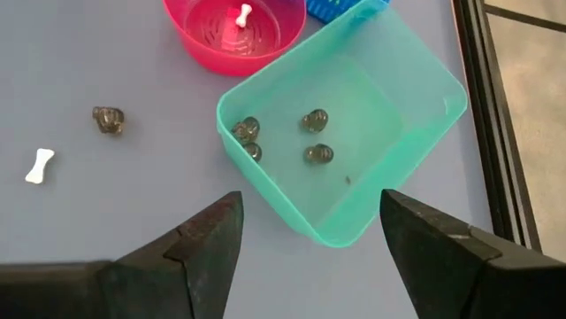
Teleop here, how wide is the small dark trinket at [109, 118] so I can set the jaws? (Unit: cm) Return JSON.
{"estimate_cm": 2.0}
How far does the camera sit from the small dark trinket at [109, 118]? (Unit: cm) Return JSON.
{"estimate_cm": 21.3}
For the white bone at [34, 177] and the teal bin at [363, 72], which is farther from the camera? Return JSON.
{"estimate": "teal bin"}
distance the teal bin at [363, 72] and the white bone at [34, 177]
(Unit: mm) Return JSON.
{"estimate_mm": 297}
